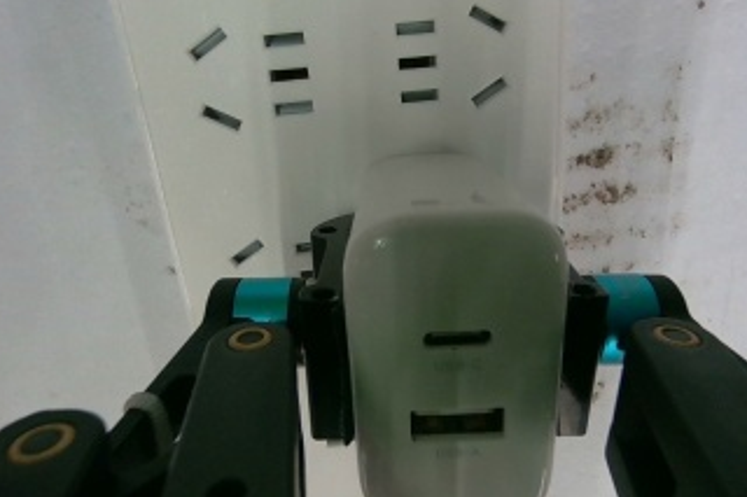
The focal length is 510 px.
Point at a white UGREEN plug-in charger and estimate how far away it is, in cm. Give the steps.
Pixel: (456, 264)
Edges: (348, 339), (561, 339)
Apparent span = 561 − 348 = 213 px
Real span ≈ 3.0 cm
Distance from the camera = focal length × real span / apparent span = 510 × 3.0 / 213 = 7.2 cm
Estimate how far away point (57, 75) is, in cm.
12.1
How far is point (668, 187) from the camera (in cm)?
14.3
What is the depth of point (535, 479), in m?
0.080
